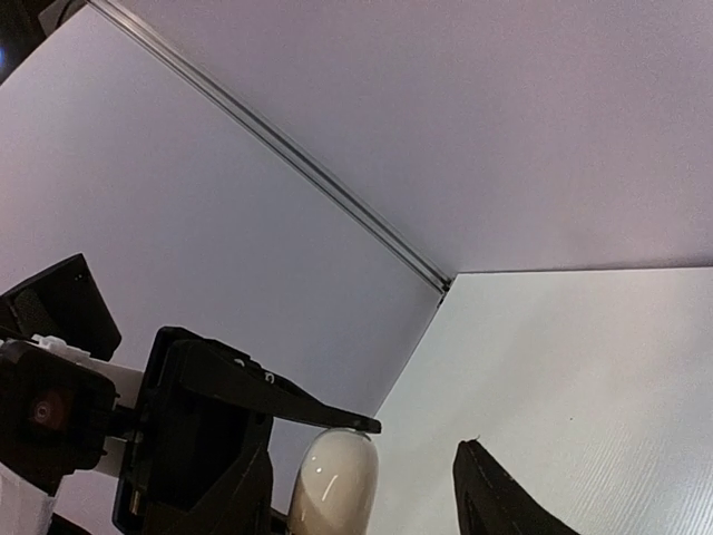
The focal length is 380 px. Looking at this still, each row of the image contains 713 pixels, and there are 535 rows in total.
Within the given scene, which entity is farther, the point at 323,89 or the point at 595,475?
the point at 323,89

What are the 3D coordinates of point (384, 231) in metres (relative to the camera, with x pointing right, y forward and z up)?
(0.051, 0.723, 0.067)

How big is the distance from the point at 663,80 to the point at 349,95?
1.181 ft

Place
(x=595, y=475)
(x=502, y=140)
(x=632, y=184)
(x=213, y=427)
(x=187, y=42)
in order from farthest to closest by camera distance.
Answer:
(x=187, y=42)
(x=502, y=140)
(x=632, y=184)
(x=595, y=475)
(x=213, y=427)

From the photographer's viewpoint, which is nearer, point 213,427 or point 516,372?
point 213,427

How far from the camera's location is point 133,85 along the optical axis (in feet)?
1.773

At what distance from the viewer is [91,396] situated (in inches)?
3.88

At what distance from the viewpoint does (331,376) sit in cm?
68.8

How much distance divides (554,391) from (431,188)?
0.324m

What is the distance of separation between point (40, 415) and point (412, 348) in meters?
0.731

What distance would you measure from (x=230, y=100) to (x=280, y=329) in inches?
16.24

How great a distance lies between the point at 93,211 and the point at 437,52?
559 mm

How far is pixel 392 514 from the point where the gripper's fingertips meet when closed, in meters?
0.472

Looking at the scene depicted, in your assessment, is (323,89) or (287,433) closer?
(323,89)

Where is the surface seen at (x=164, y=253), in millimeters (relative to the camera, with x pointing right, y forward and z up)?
(-318, 569, 21)

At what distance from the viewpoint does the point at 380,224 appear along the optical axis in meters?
0.717

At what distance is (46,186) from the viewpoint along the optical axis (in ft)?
1.563

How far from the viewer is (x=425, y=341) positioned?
677mm

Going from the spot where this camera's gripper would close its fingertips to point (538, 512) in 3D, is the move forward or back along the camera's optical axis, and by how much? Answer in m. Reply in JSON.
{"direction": "back", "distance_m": 0.037}

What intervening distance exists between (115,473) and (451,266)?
0.667 metres

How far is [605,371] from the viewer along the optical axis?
1.162 feet

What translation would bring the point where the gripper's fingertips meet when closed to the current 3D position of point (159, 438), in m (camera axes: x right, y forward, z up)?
(-0.080, 0.033, -0.015)

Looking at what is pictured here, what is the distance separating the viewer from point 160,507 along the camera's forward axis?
0.117 m

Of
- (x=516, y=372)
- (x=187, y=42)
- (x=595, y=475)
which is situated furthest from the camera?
(x=187, y=42)

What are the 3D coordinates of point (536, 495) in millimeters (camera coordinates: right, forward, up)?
(190, 325, -244)

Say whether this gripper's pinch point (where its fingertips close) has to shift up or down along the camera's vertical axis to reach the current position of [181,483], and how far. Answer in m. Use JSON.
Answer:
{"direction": "down", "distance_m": 0.036}

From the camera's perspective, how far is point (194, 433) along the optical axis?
5.39 inches
